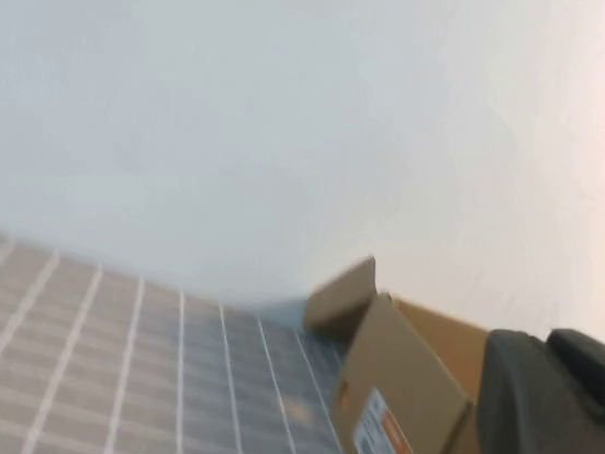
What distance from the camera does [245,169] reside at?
2.352ft

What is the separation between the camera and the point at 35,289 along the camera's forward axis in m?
0.623

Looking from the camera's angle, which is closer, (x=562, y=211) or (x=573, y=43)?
(x=573, y=43)

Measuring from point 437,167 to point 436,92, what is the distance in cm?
8.4

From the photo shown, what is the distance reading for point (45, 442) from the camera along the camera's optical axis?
0.416 meters

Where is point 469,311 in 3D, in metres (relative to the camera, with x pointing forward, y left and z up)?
(0.836, -0.208, -0.106)

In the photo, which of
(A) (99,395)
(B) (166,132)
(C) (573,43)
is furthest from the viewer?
(C) (573,43)

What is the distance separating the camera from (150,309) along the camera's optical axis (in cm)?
68.5

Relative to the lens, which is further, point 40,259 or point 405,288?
point 405,288

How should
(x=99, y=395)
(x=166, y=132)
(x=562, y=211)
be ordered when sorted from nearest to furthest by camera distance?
(x=99, y=395), (x=166, y=132), (x=562, y=211)

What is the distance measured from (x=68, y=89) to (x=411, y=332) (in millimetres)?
401

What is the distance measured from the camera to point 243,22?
66.7cm

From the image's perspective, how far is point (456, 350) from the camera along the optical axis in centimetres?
63.3

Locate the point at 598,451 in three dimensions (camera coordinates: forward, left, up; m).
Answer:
(0.073, -0.032, -0.024)

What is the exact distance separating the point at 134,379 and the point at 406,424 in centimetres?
21.9

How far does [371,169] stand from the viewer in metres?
0.748

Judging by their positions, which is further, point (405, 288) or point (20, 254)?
point (405, 288)

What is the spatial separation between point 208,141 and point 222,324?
0.198 m

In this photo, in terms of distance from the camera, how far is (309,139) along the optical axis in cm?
72.1

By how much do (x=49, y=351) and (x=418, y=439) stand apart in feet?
0.958

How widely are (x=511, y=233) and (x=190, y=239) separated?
15.01 inches

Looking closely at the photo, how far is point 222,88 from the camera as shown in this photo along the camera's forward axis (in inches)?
26.88

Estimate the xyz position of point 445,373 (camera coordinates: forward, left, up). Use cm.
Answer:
(45.6, -9.7, -10.0)
